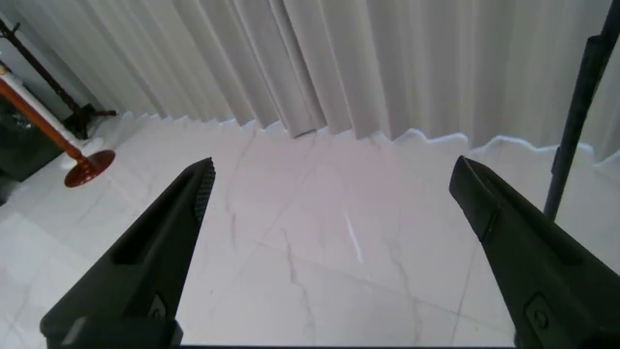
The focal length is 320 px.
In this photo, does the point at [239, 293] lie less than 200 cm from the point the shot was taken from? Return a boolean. true
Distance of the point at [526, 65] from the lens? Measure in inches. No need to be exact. Roughly 43 in.
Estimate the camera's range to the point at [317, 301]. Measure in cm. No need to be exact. 108 cm from the camera.
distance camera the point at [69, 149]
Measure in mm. It's about 2149 mm away.
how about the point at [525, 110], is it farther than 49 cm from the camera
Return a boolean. true
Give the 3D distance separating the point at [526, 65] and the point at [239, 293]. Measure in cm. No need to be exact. My estimate is 132 cm.
